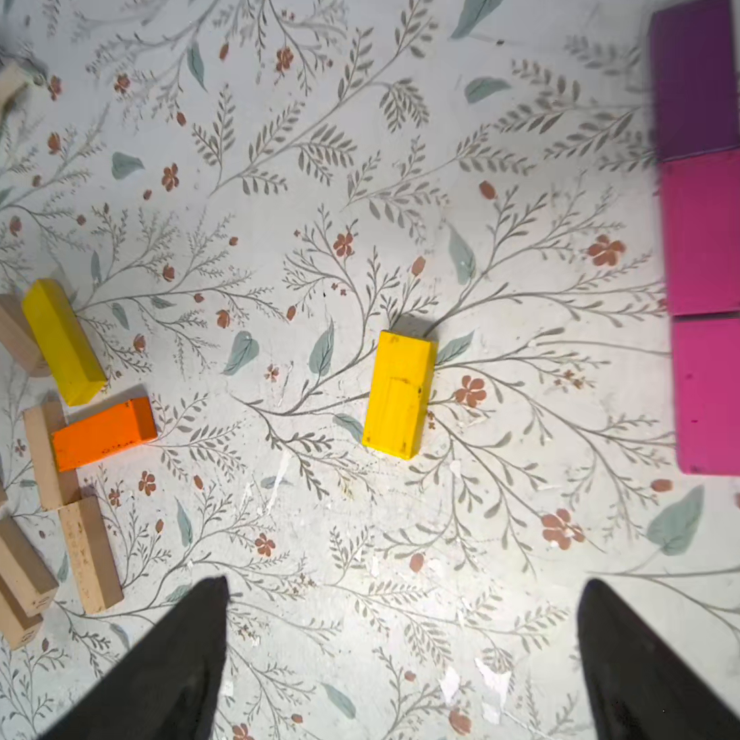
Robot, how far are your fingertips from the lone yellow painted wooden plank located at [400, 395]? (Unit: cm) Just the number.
14.5
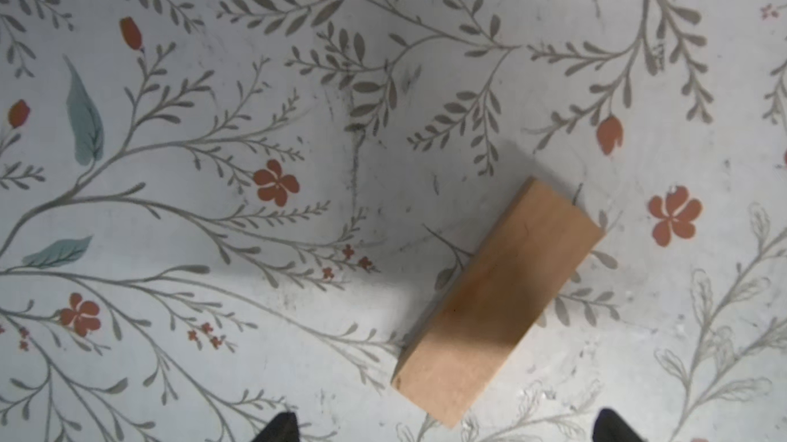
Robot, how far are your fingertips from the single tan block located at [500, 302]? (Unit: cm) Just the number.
3.6
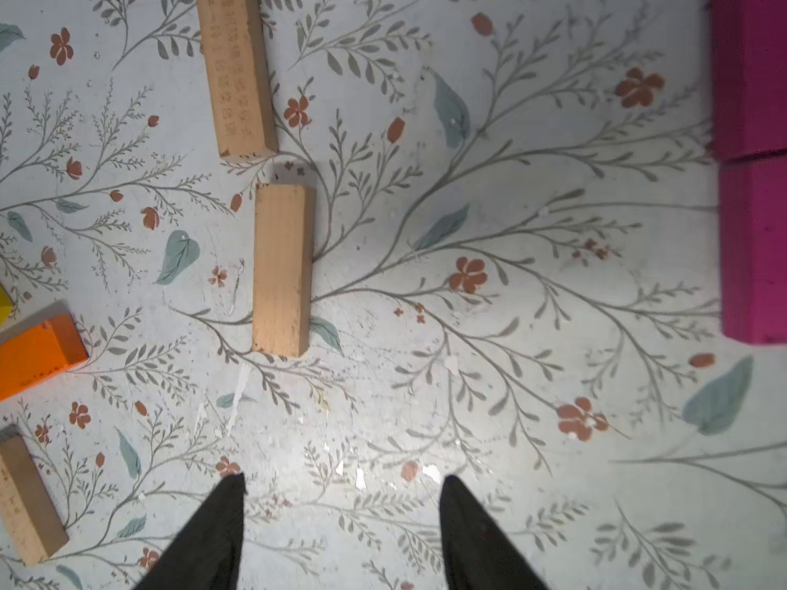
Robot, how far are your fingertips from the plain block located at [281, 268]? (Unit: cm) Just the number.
9.9
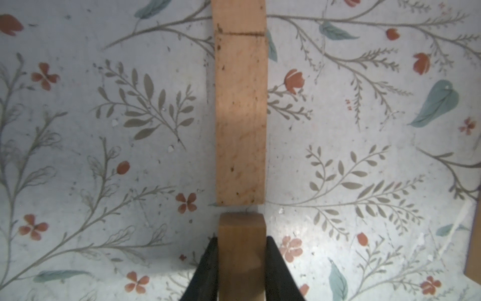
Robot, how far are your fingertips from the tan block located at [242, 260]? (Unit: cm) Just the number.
1.2
